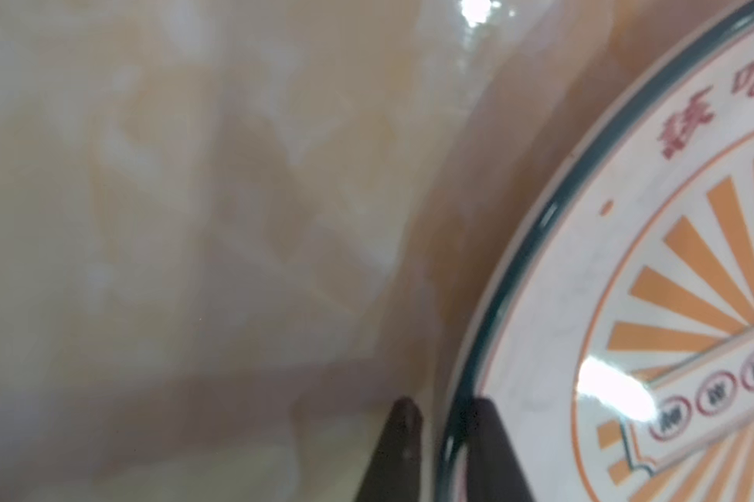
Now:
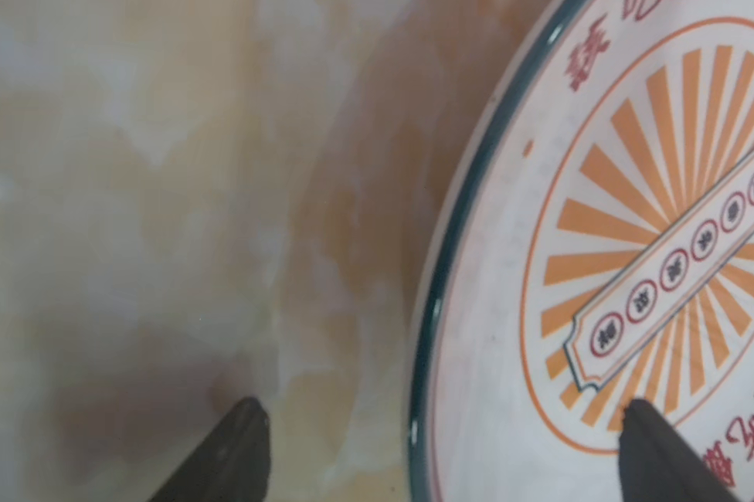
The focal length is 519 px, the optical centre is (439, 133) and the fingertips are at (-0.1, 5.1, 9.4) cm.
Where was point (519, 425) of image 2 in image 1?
[559, 485]
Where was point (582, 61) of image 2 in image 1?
[679, 130]
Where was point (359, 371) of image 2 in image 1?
[427, 400]
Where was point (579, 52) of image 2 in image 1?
[675, 121]
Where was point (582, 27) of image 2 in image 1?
[681, 96]
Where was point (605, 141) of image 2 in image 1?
[696, 215]
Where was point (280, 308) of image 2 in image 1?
[377, 326]
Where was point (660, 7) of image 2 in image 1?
out of view
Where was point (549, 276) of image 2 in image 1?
[613, 342]
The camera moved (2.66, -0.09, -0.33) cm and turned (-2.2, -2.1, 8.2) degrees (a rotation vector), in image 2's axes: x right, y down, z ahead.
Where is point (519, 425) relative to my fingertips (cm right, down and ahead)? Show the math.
In image 1: (559, 485)
Lens distortion: small
With the camera's turn undone = (559, 485) rotated by (2.2, 2.1, -8.2) degrees = (623, 439)
Parallax in x = 623 − 519 = 104 px
Pixels from centre = 623 − 439 = 184 px
Depth = (focal length × move right − pixels from centre × move ahead) / parallax = (519 × 2.66 − 184 × (-0.33)) / 104 = (1380.54 − (-60.72)) / 104 = 1441.26 / 104 = 13.9 cm
Right of the camera ≈ 2.2 cm
Down from the camera ≈ 7.4 cm
Offset = (right, down, depth) − fingertips = (2.2, 7.4, 13.9) − (-0.1, 5.1, 9.4) = (2.3, 2.3, 4.5) cm
Between the fingers? no
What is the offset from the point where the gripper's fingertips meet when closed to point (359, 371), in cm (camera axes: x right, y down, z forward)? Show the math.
In image 1: (427, 400)
Lens distortion: small
With the camera's turn undone = (427, 400) rotated by (2.2, 2.1, -8.2) degrees = (482, 373)
Parallax in x = 482 − 359 = 123 px
Pixels from centre = 482 − 439 = 43 px
Depth = (focal length × move right − pixels from centre × move ahead) / parallax = (519 × 2.66 − 43 × (-0.33)) / 123 = (1380.54 − (-14.19)) / 123 = 1394.73 / 123 = 11.3 cm
Right of the camera ≈ -1.7 cm
Down from the camera ≈ 4.8 cm
Offset = (right, down, depth) − fingertips = (-1.7, 4.8, 11.3) − (-0.1, 5.1, 9.4) = (-1.6, -0.3, 1.9) cm
Between the fingers? no
